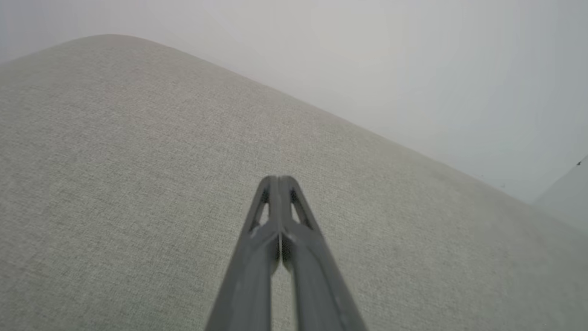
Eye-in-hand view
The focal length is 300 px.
Pixel column 126, row 291 is at a depth of 0.183 m.
The segment joining pixel column 126, row 291 and pixel column 182, row 264 has a length of 0.036 m.
Going straight from pixel column 320, row 113 to pixel column 246, row 191 covers 0.250 m.
Pixel column 320, row 113 is at a depth of 0.480 m.
In camera coordinates, pixel column 376, row 290 has a depth of 0.253 m.
